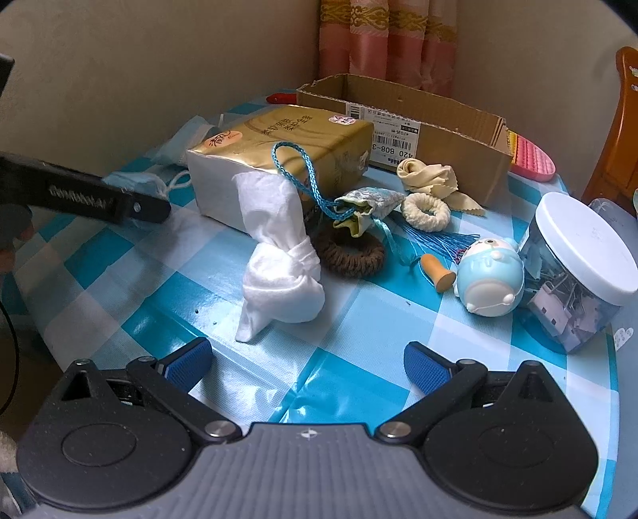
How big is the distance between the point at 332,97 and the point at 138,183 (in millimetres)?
269

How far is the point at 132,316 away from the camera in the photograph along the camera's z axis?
163 mm

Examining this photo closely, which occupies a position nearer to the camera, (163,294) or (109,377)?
(109,377)

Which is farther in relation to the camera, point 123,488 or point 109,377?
point 109,377

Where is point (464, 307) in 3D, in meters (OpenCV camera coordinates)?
(0.101, 0.021, 0.174)

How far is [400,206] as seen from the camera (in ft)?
0.802

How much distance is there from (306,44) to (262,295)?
2.098 feet

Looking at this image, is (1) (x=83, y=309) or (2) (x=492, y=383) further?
(1) (x=83, y=309)

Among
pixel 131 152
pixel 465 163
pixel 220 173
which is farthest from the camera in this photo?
pixel 131 152

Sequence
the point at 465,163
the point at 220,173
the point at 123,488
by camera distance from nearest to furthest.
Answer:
the point at 123,488
the point at 220,173
the point at 465,163

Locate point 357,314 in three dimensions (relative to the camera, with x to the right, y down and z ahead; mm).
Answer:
(28, 24, 170)

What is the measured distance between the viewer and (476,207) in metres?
0.240

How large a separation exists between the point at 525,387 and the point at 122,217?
0.201m

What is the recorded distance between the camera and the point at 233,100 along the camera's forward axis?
1.421ft

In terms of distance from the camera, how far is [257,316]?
0.156 meters

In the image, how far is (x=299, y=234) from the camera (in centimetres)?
15.8

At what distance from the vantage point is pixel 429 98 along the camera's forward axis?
0.307 metres

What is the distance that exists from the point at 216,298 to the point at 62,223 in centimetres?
22.4

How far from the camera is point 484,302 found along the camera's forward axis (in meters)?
0.149

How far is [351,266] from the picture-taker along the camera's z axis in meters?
0.178

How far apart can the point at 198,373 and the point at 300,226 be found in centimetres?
9.1

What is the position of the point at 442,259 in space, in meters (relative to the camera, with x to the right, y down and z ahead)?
(0.098, -0.011, 0.202)

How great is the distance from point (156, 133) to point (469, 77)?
3.410 feet
